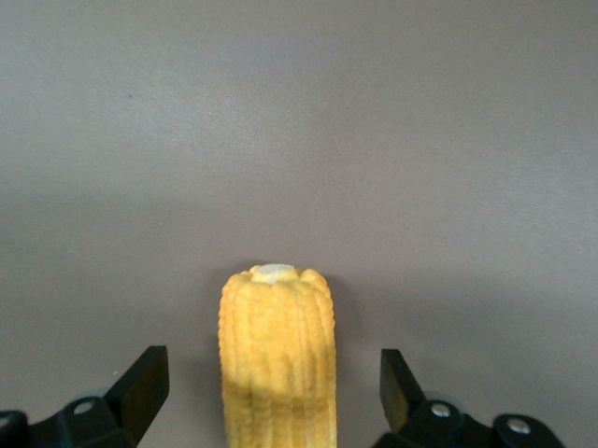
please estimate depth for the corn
The corn sits about 0.146 m away.

